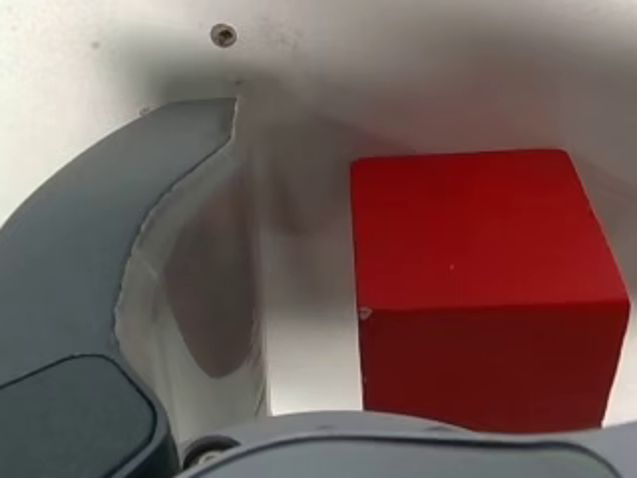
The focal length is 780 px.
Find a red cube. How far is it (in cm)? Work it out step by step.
Pixel: (488, 287)
Endpoints: (358, 299), (624, 286)
Apparent size = sqrt((624 - 358)^2 + (299 - 286)^2) = 266 px
Real size: about 3.9 cm
Distance from the camera = focal length * real size / apparent size = 780 * 3.9 / 266 = 11.4 cm
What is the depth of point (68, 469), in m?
0.07
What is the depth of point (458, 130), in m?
0.14
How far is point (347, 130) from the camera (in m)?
0.15
